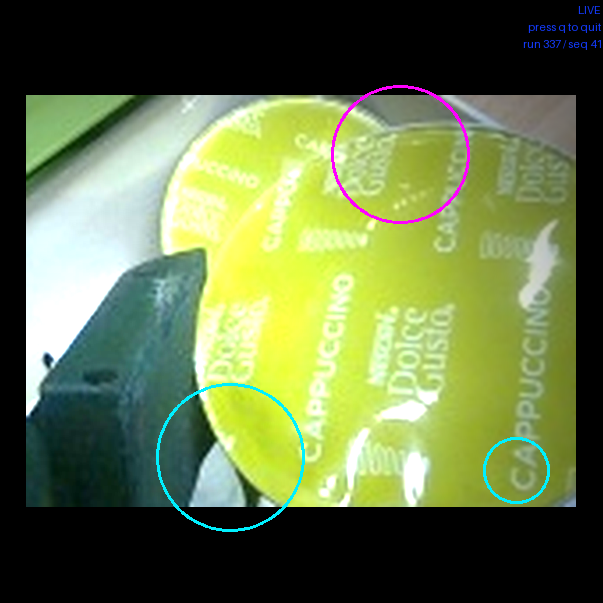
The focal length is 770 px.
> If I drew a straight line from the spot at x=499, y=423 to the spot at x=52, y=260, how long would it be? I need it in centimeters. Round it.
9
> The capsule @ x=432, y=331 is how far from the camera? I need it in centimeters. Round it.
8
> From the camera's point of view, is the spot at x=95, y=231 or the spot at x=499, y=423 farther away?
spot at x=95, y=231
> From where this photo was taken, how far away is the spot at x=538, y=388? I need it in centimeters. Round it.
8
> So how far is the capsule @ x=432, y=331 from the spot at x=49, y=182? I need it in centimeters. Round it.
8
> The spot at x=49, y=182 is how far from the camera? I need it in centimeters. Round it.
13
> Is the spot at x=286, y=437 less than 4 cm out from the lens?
no
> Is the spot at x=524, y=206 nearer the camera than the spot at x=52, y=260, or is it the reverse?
spot at x=524, y=206
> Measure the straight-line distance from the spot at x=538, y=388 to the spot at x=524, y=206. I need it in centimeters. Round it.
2
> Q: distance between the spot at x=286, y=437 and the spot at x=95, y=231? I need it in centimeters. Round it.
8
